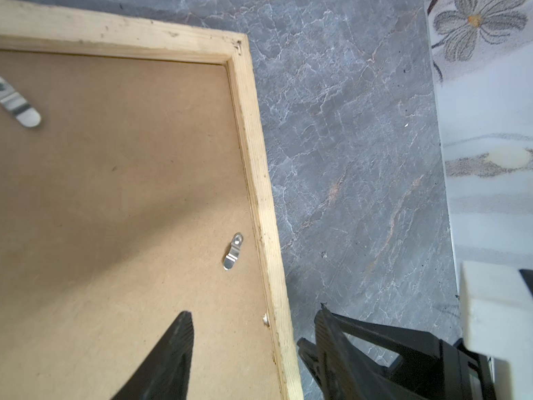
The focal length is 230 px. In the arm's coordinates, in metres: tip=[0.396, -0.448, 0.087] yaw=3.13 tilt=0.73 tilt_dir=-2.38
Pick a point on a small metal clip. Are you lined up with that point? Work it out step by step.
Small metal clip: at (233, 255)
Going straight down, the gripper lands at: (202, 280)
Gap right in the picture ≈ 0.021 m
Gap up in the picture ≈ 0.012 m
Picture right, in the arm's axes = (cos(yaw), sin(yaw)) = (cos(3.13), sin(3.13)) = (-1.000, 0.012)
Picture up, in the arm's axes = (-sin(yaw), cos(yaw)) = (-0.012, -1.000)
Move = gap right * picture right + gap up * picture up = 0.021 * (-1.000, 0.012) + 0.012 * (-0.012, -1.000) = (-0.021, -0.012) m
Target = tip + move = (0.396, -0.448) + (-0.021, -0.012) = (0.375, -0.460) m
Length of the move = sqrt((-0.021)^2 + (-0.012)^2) = 0.024 m
Lined up (within 0.02 m)? 0.024 >= 0.02, so no
